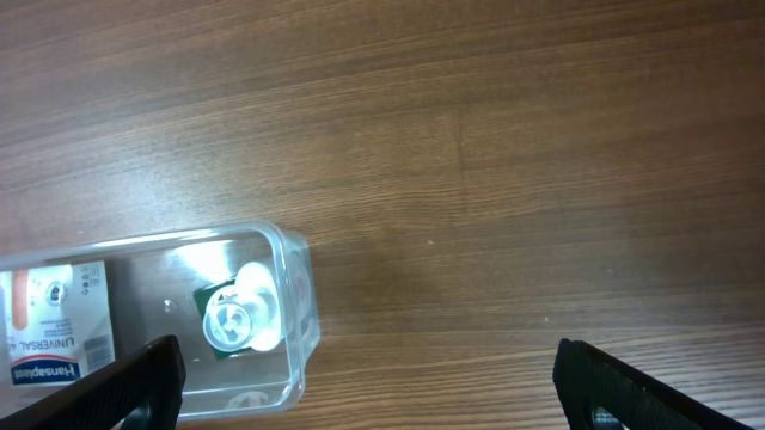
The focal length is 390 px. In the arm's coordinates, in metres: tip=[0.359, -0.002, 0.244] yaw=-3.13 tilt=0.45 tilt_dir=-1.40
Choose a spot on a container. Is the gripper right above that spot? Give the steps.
Container: at (163, 264)
Spot straight below the gripper: (402, 257)
Offset right in the image ≈ -0.232 m
Offset up in the image ≈ -0.009 m
Image right, in the arm's axes = (cos(yaw), sin(yaw)) = (cos(-3.13), sin(-3.13)) = (-1.000, -0.012)
Image up, in the arm's axes = (-sin(yaw), cos(yaw)) = (0.012, -1.000)
Move = offset right · image right + offset up · image up = -0.232 · (-1.000, -0.012) + (-0.009) · (0.012, -1.000) = (0.232, 0.012) m
New position = tip + move = (0.359, -0.002) + (0.232, 0.012) = (0.591, 0.010) m
Distance to move = √(0.232² + 0.012²) = 0.232 m
Lined up (within 0.02 m)? 0.232 ≥ 0.02, so no
